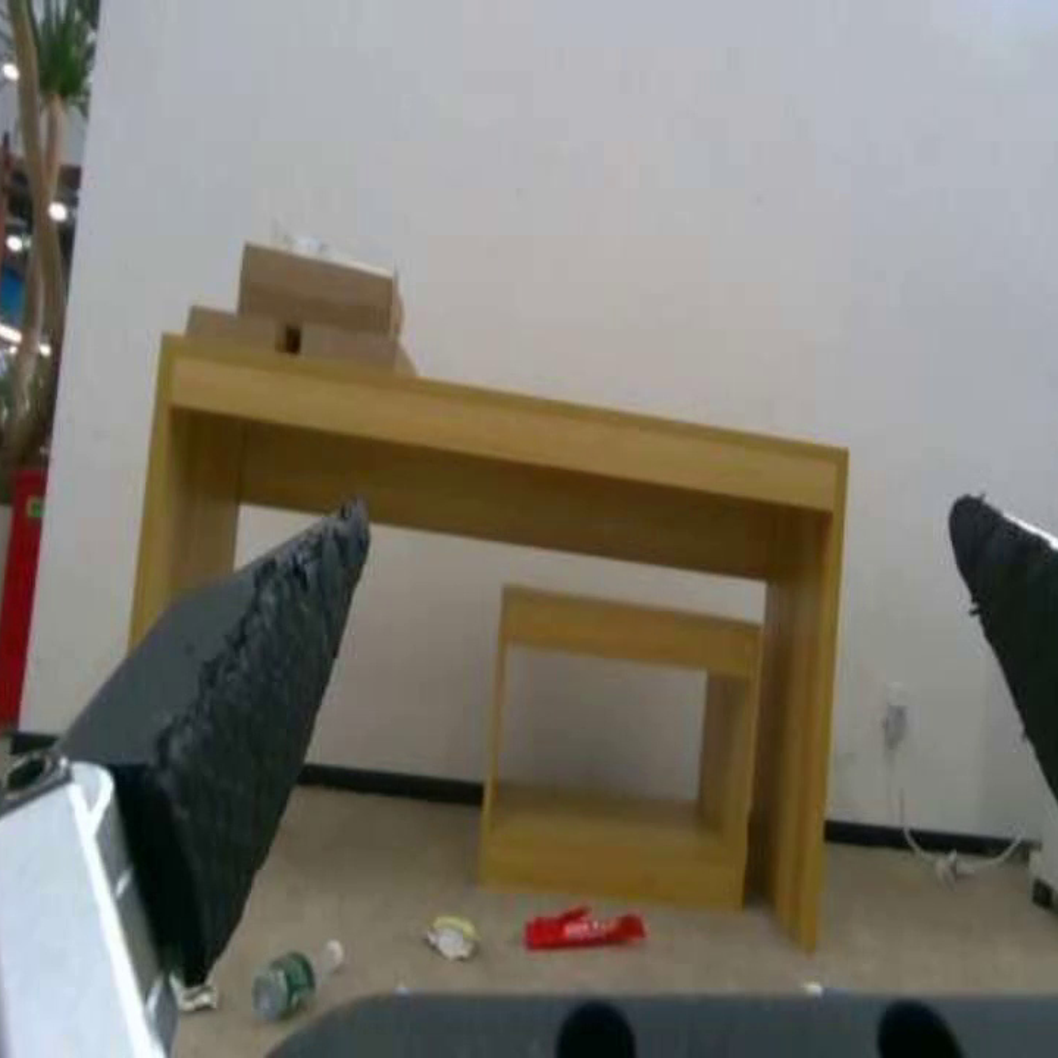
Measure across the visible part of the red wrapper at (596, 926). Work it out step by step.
Real size ≈ 22.5 cm
Opposite edges: (524, 931), (644, 923)
Apparent size = sqrt((644 - 524)^2 + (931 - 923)^2) = 120 px
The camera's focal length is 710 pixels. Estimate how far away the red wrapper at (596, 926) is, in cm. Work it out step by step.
Distance from the camera = focal length * real size / apparent size = 710 * 22.5 / 120 = 133.1 cm
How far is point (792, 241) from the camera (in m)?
2.132
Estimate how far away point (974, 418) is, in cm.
219.9
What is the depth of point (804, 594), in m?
1.568
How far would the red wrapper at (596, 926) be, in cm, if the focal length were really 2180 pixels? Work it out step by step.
Distance from the camera = focal length * real size / apparent size = 2180 * 22.5 / 120 = 408.8 cm
